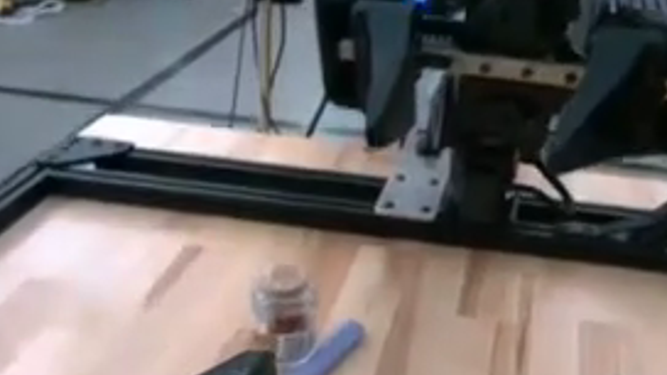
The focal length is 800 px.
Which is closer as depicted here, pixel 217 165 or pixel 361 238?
pixel 361 238

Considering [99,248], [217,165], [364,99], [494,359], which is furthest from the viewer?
[217,165]

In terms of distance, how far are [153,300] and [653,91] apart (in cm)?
38.4

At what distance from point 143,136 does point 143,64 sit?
2.962 metres

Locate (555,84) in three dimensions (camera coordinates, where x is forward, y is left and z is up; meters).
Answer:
(0.356, -0.102, 0.047)

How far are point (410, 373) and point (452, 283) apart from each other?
11.5cm

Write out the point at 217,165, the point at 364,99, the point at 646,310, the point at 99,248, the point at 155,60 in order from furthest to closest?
the point at 155,60 > the point at 217,165 > the point at 99,248 > the point at 646,310 > the point at 364,99

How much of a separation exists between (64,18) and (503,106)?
422.2 centimetres

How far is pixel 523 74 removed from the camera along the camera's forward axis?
363 millimetres

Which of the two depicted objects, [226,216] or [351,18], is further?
[226,216]

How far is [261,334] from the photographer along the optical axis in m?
0.508

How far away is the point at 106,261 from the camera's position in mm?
628

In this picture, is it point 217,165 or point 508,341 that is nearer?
point 508,341

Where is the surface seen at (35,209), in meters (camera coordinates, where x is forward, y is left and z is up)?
(0.700, 0.238, -0.020)

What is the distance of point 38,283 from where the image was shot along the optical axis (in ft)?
1.971

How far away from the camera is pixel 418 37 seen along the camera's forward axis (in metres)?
0.372

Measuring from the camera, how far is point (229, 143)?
0.816m

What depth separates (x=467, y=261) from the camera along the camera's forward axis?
62.6 cm

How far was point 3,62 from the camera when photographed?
366.7 cm

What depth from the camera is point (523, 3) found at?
36.2 cm

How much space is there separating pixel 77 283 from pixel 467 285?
0.922 ft

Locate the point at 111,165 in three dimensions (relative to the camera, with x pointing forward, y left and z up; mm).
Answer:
(746, 190, 17)

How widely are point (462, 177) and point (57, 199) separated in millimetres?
342
